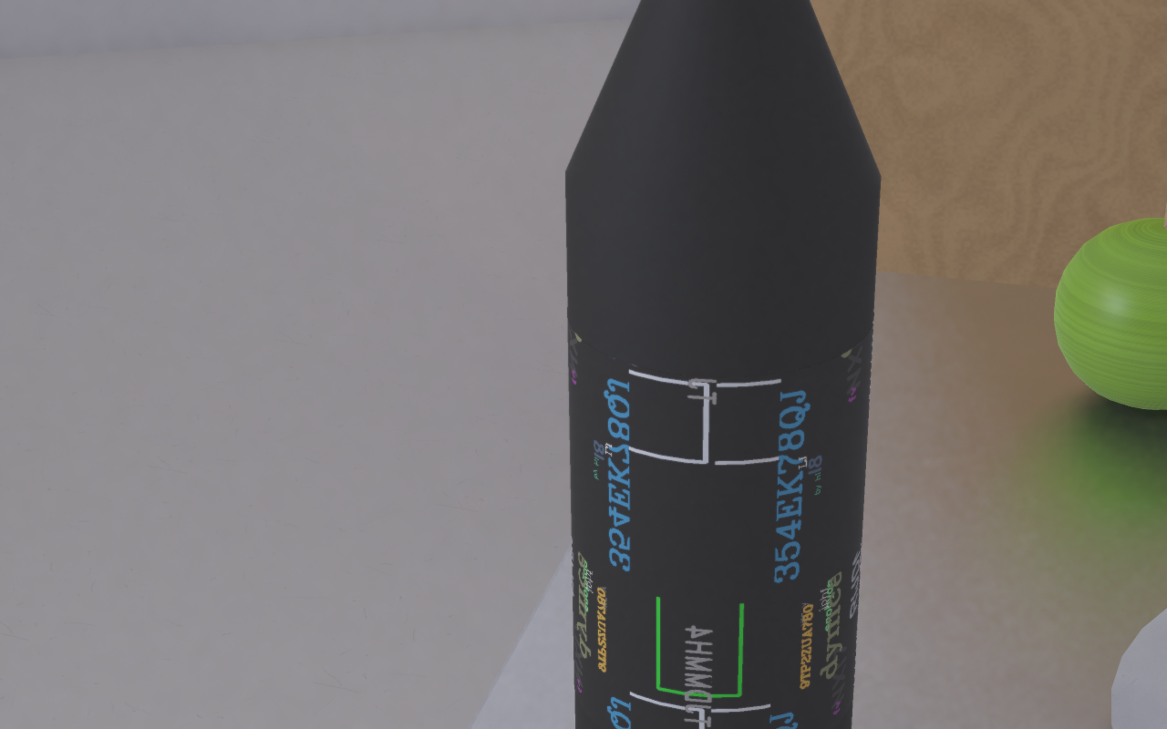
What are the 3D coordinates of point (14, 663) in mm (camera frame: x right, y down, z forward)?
(-591, 311, 2107)

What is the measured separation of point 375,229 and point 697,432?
2732 mm

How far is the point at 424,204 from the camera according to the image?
3.270m

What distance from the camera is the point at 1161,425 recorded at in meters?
0.768

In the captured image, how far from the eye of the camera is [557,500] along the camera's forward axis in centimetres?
239.9

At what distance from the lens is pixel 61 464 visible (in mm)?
2497

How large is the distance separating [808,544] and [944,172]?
2.230ft

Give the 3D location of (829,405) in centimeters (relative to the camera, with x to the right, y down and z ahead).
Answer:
(5.9, 1.0, 48.4)

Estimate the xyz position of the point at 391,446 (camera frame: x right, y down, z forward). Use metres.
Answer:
(-0.239, 0.102, 2.528)

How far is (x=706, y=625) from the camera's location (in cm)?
50.1

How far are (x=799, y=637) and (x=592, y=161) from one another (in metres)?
0.131

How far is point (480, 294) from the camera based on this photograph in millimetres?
2944

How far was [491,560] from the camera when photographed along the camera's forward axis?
227.9cm

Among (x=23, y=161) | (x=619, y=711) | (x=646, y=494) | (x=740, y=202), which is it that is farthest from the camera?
(x=23, y=161)

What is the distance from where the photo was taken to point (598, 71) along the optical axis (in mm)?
3888

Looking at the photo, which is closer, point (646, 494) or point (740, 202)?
point (740, 202)

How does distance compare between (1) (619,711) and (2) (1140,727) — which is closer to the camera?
(1) (619,711)

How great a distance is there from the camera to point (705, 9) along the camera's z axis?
0.454 m

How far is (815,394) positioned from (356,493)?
6.477 ft

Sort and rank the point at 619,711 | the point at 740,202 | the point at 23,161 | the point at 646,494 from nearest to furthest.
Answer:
the point at 740,202
the point at 646,494
the point at 619,711
the point at 23,161

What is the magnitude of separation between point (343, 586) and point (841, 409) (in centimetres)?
179.2

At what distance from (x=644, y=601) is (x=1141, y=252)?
0.325 m
